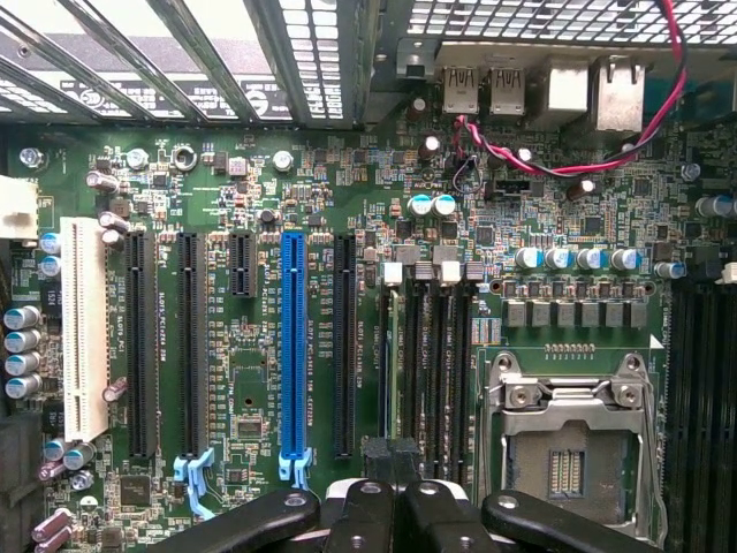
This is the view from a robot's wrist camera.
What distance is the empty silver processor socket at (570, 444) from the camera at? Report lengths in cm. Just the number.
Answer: 19.1
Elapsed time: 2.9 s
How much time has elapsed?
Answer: 2.9 seconds
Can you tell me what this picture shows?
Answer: It shows a robot gripper reaching over a green computer motherboard inside a metal case, with expansion slots, memory slots and a processor socket in view.
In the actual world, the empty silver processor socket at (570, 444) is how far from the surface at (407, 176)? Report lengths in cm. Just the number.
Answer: 13.2
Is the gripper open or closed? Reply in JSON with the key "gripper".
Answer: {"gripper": "closed"}
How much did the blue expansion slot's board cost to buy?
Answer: I can't tell what the board cost from a photo.
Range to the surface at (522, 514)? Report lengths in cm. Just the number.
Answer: 8.8
